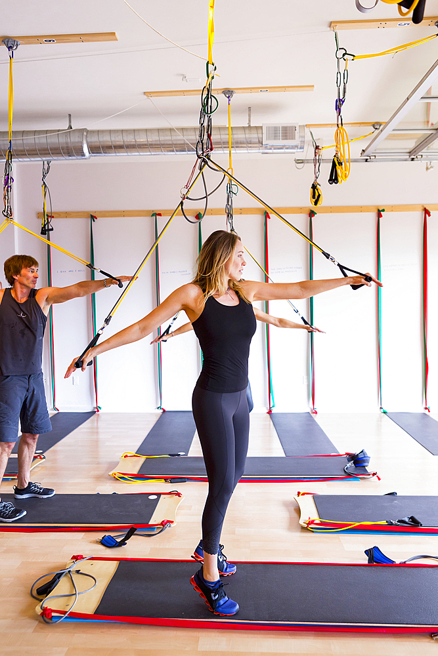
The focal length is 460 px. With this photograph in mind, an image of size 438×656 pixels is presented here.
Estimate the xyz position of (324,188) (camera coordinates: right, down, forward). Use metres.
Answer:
(1.36, -1.80, 5.96)

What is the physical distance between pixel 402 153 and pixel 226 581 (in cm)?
471

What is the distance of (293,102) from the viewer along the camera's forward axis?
4.52m

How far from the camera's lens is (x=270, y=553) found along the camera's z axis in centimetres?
262

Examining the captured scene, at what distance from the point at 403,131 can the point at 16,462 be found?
190 inches

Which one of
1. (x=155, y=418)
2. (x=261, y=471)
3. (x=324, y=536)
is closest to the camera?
(x=324, y=536)

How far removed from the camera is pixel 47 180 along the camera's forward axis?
6.11m

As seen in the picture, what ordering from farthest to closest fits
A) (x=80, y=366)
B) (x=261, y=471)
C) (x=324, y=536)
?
1. (x=261, y=471)
2. (x=324, y=536)
3. (x=80, y=366)

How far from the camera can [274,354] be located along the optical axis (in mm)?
6055

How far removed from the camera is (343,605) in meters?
2.12

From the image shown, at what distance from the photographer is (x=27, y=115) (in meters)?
4.80

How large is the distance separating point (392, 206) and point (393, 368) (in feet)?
6.83

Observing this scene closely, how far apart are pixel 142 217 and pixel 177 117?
155 centimetres

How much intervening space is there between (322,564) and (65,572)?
53.4 inches

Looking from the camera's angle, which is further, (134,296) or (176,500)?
(134,296)

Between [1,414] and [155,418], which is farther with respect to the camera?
[155,418]

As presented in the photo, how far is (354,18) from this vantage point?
10.0ft

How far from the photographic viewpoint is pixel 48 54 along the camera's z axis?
3475 millimetres

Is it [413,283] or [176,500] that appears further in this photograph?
[413,283]

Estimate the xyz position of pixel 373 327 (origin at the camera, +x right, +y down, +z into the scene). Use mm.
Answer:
(2011, -4, 5980)

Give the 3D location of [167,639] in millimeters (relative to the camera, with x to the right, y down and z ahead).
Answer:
(-220, 1341, 1979)

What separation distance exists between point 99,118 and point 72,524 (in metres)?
3.99

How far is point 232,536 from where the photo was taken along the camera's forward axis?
9.25 feet
